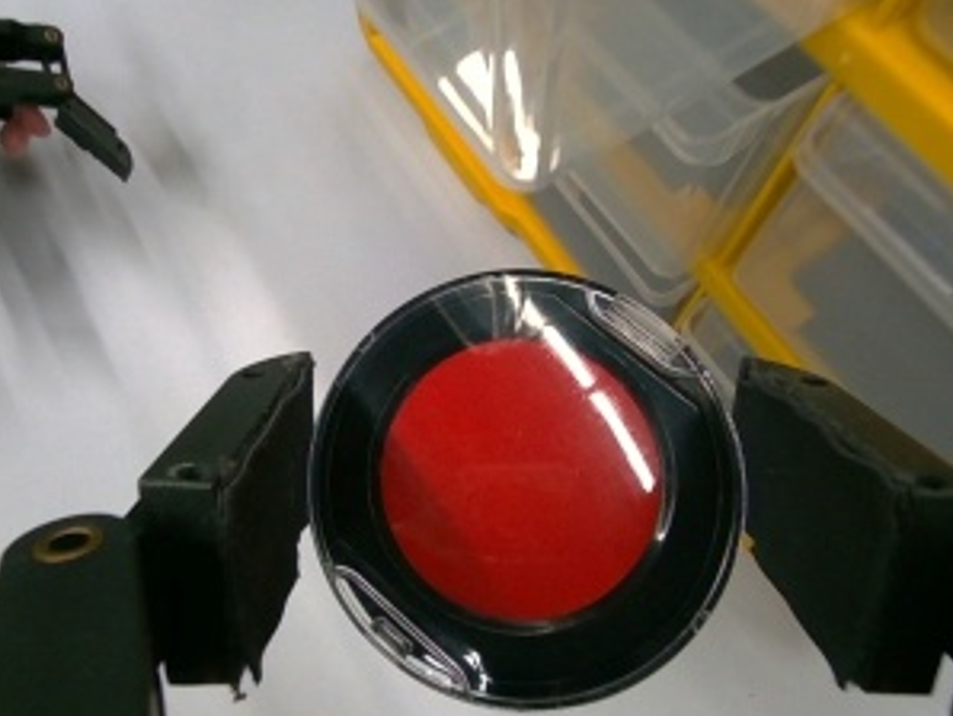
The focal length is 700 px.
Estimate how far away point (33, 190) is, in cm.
38.7
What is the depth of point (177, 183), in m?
0.386
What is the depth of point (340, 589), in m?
0.078
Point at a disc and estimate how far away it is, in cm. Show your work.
Pixel: (522, 484)
Edges: (311, 489), (740, 489)
Span in the image = 740 - 311 = 429 px
True span ≈ 5.0 cm
Distance from the camera = focal length · true span / span in the image = 700 · 5.0 / 429 = 8.2 cm
